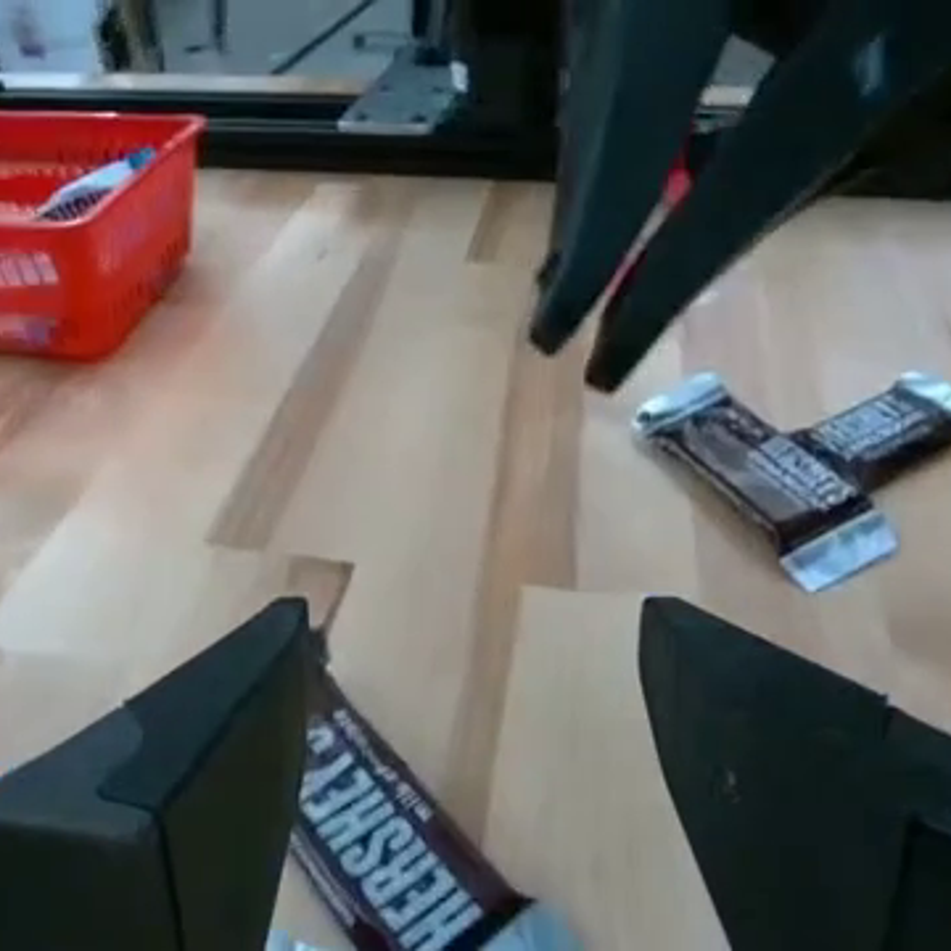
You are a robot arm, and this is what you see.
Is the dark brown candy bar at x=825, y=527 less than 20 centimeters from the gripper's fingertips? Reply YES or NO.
YES
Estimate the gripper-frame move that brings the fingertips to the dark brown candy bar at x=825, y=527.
9.9 centimeters right, 3.0 centimeters down, 10.7 centimeters forward
